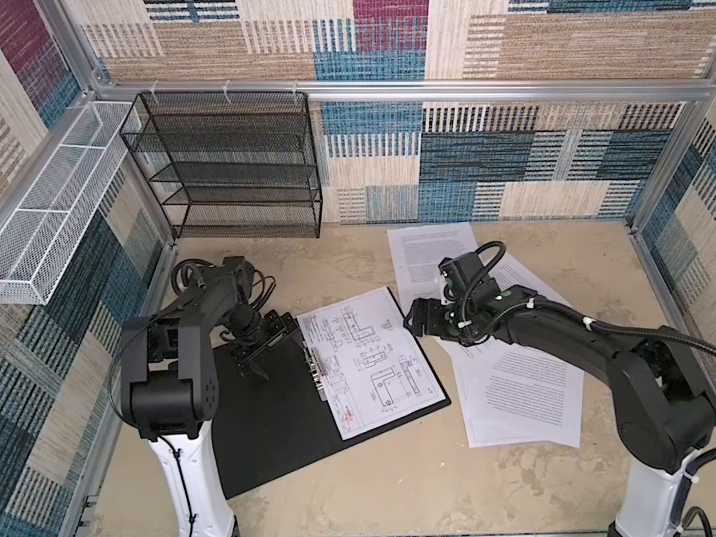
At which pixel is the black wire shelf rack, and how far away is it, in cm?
(220, 165), 113.1 cm
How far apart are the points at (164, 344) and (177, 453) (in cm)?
12.9
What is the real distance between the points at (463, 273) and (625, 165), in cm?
64.8
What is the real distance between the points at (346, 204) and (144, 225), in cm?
48.6
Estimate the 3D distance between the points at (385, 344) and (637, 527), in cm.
53.4
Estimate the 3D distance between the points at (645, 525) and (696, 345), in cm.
28.2
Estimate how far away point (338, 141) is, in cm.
108.8
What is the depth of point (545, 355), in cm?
99.8
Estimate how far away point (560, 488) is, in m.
0.836
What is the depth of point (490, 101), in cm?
102.3
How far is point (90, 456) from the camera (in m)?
0.932
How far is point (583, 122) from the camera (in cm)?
106.2
